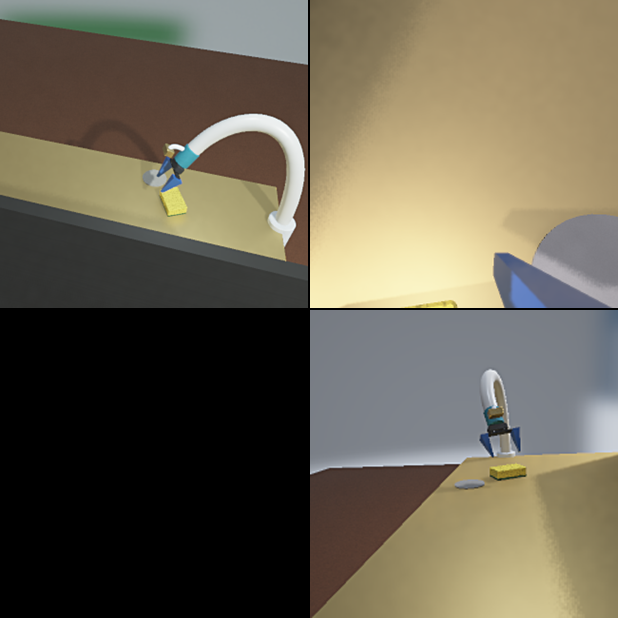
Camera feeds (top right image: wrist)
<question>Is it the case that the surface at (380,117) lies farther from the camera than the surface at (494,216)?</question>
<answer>Yes.</answer>
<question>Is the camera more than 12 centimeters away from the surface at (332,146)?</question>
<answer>Yes.</answer>
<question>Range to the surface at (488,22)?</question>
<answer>30.4 centimeters.</answer>
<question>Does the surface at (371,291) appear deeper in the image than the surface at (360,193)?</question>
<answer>No.</answer>
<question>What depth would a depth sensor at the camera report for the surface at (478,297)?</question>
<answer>18.5 centimeters.</answer>
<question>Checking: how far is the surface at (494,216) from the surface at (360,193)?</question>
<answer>9.8 centimeters.</answer>
